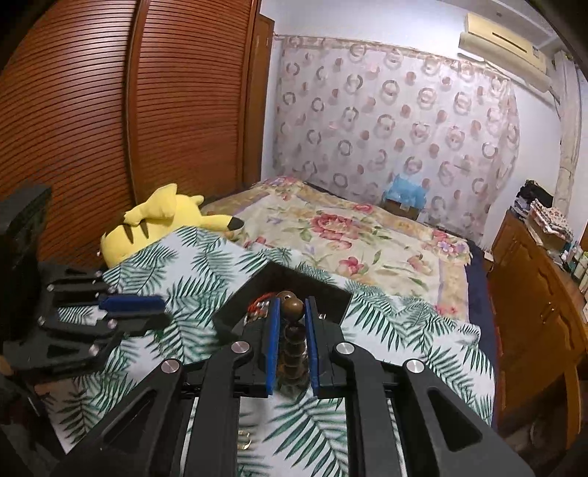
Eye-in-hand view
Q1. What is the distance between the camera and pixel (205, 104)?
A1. 0.950 meters.

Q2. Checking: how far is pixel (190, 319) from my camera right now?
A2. 0.287 meters.

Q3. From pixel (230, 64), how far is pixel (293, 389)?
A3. 1.392 meters.

